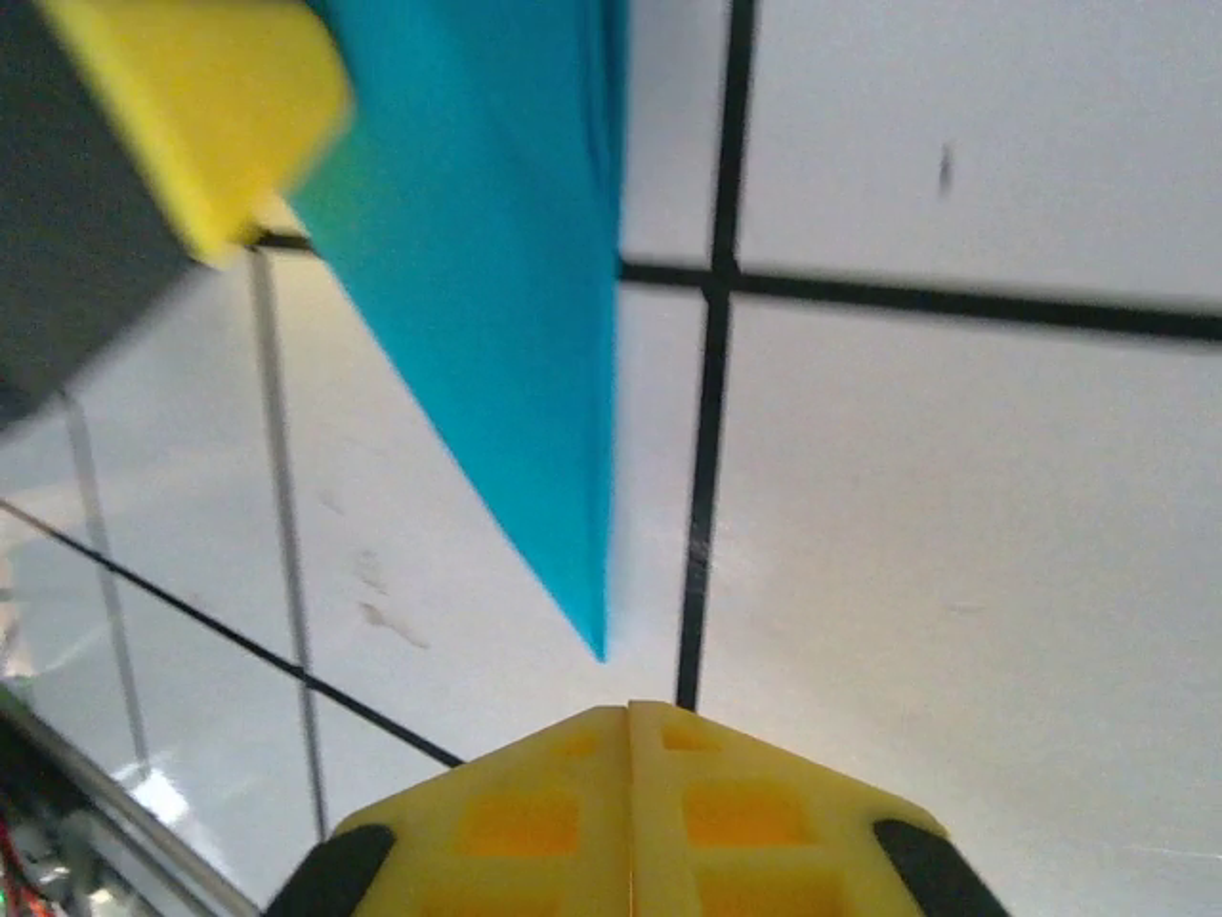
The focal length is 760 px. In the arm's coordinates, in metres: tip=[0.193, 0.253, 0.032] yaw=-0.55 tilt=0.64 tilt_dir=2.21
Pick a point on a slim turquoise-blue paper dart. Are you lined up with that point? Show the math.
Slim turquoise-blue paper dart: at (461, 211)
Where the gripper would land if lowered straight down: (713, 667)
Offset right in the image ≈ -0.041 m
Offset up in the image ≈ 0.066 m
Image right, in the arm's axes = (cos(yaw), sin(yaw)) = (cos(-0.55), sin(-0.55)) = (0.853, -0.523)
Image up, in the arm's axes = (-sin(yaw), cos(yaw)) = (0.523, 0.853)
Move = offset right · image right + offset up · image up = -0.041 · (0.853, -0.523) + 0.066 · (0.523, 0.853) = (0.000, 0.078) m
Target = tip + move = (0.193, 0.253) + (0.000, 0.078) = (0.193, 0.331) m
Length of the move = √(0.000² + 0.078²) = 0.078 m
Lined up (within 0.02 m)? 0.078 ≥ 0.02, so no
